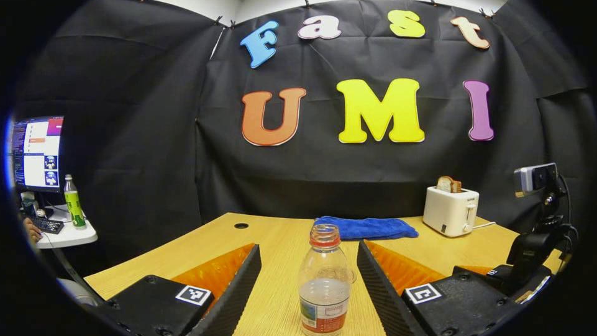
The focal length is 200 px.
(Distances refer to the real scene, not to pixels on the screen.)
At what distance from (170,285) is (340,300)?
161 millimetres

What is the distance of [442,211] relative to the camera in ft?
1.60

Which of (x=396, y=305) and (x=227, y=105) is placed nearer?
(x=396, y=305)

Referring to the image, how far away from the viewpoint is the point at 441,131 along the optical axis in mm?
614

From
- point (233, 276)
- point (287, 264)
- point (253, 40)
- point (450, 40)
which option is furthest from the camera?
point (253, 40)

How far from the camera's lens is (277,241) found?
1.789 ft

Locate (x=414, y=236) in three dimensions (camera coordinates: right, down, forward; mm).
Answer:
(344, 238, 494)

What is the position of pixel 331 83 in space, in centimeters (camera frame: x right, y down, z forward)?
(13.0, -39.5, 74.2)

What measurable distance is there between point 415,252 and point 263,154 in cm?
67.2

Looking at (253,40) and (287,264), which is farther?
(253,40)

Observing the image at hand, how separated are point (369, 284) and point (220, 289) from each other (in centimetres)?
9.1

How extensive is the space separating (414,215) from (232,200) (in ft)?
2.57

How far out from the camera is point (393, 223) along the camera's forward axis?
0.58 metres

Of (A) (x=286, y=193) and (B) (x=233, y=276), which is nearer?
(B) (x=233, y=276)

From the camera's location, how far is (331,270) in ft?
0.53

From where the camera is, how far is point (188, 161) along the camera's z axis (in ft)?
2.70

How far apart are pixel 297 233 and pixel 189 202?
540 mm

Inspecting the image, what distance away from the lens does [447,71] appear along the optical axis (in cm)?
59.8

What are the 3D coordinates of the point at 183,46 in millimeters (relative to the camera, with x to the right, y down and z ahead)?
(-652, -747, 755)

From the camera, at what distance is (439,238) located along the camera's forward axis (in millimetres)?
453

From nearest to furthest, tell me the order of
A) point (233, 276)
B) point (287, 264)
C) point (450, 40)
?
point (233, 276), point (287, 264), point (450, 40)

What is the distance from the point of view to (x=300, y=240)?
0.56 meters

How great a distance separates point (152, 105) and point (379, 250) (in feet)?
3.18
